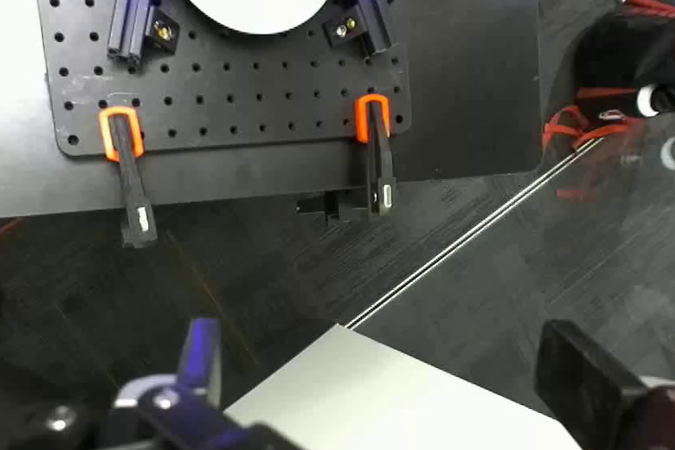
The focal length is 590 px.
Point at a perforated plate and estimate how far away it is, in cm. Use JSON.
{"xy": [245, 89], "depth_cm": 48.6}
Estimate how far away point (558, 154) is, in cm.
174.2
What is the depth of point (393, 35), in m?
0.49
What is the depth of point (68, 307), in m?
1.39
